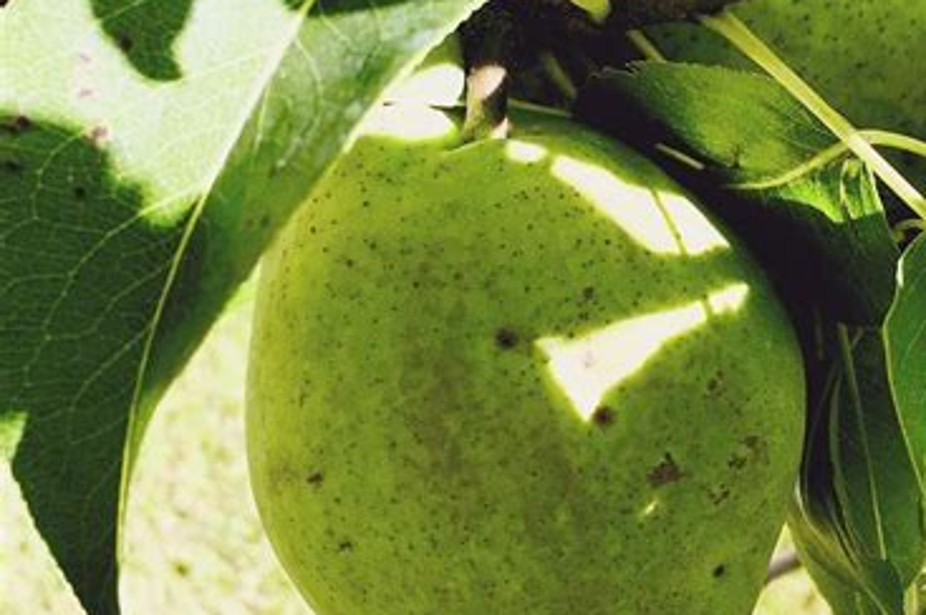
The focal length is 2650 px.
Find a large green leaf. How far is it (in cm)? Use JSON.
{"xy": [765, 175], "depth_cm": 37.2}
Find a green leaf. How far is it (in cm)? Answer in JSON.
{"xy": [831, 497], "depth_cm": 40.1}
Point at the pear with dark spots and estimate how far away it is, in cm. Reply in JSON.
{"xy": [521, 424], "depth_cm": 34.7}
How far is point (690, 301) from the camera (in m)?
0.361
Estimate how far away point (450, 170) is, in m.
0.361
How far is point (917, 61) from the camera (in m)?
0.394
